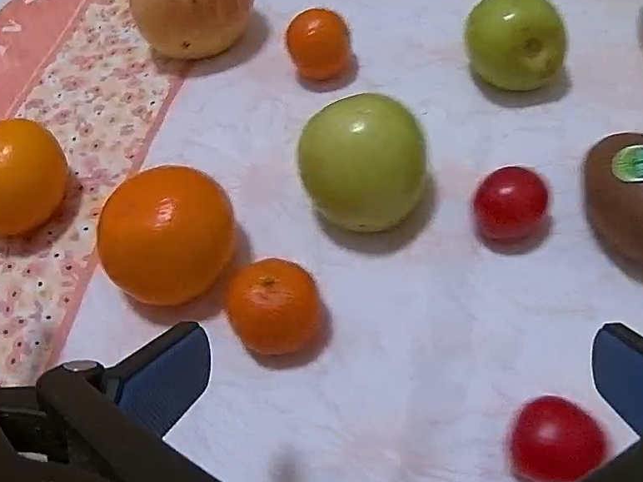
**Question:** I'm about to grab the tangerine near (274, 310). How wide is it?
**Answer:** 34mm.

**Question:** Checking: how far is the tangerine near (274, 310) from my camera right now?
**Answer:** 213mm.

